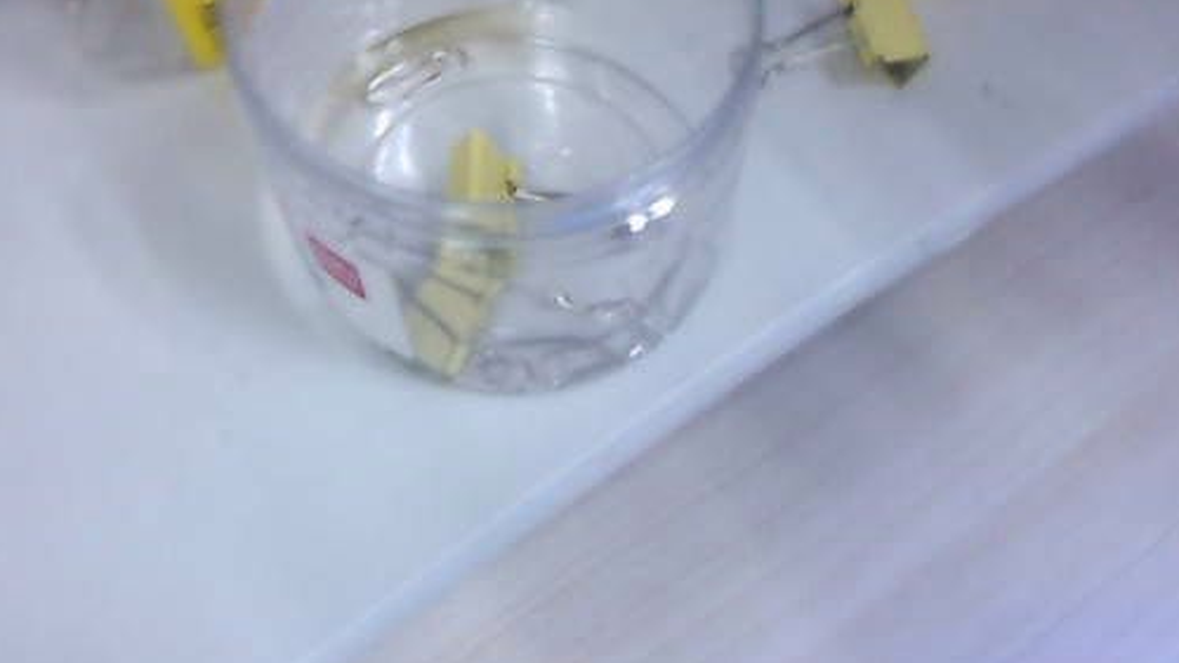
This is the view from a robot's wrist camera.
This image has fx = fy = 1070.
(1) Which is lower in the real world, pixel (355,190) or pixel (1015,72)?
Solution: Pixel (1015,72) is lower.
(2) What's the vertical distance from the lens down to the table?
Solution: The camera is at 215 mm.
